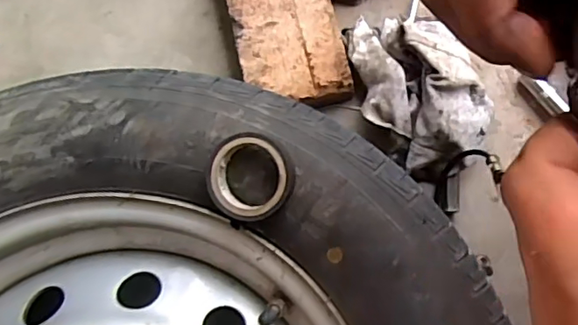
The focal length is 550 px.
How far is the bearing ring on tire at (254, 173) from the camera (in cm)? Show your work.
Edge pixels: (248, 134), (248, 222)
True size ≈ 6.0 cm
Size in the image = 222 - 134 = 88 px
Distance from the camera = focal length × true size / size in the image = 550 × 6.0 / 88 = 37.5 cm
